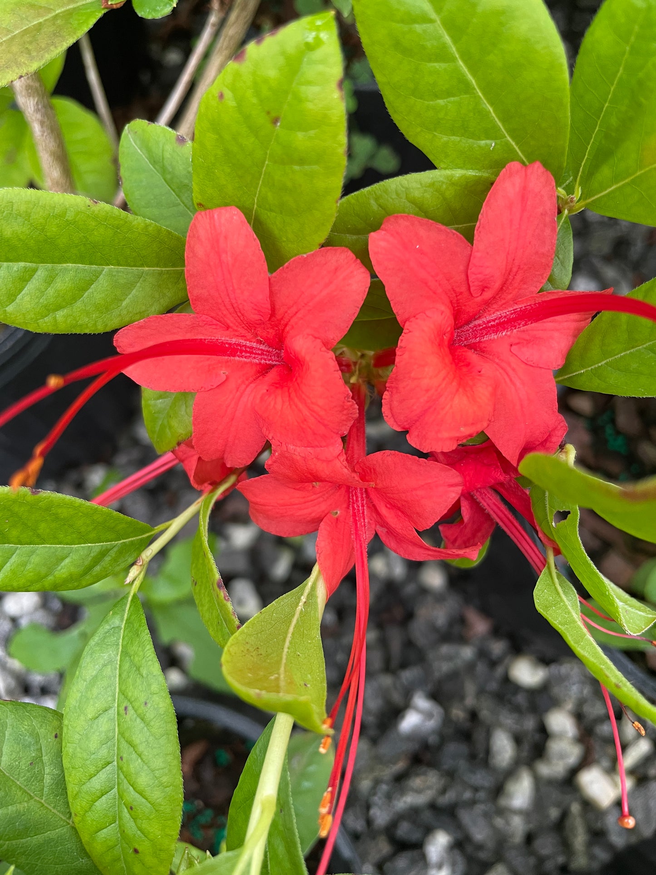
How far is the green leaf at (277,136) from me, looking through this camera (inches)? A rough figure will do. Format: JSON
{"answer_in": 6}
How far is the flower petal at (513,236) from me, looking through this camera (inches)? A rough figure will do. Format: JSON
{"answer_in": 6}
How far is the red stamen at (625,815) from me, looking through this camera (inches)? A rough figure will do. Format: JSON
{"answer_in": 7}
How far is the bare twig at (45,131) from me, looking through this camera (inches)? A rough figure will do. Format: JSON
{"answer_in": 9}
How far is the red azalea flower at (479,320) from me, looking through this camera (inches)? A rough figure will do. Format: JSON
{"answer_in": 7}
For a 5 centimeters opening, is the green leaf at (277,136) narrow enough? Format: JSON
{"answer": true}
